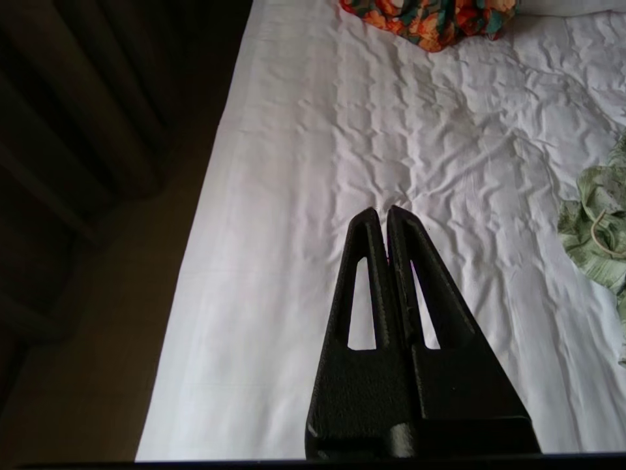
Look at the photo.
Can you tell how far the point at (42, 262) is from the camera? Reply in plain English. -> The estimated depth of the point at (42, 262) from the camera is 1382 mm.
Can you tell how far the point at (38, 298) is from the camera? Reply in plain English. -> The estimated depth of the point at (38, 298) from the camera is 1372 mm.
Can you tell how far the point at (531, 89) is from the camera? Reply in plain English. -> The estimated depth of the point at (531, 89) from the camera is 786 mm.
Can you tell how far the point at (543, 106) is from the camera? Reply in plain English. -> The estimated depth of the point at (543, 106) from the camera is 759 mm.
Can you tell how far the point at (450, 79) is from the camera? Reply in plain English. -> The estimated depth of the point at (450, 79) from the camera is 820 mm.
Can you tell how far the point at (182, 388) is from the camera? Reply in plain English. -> The estimated depth of the point at (182, 388) from the camera is 555 mm.
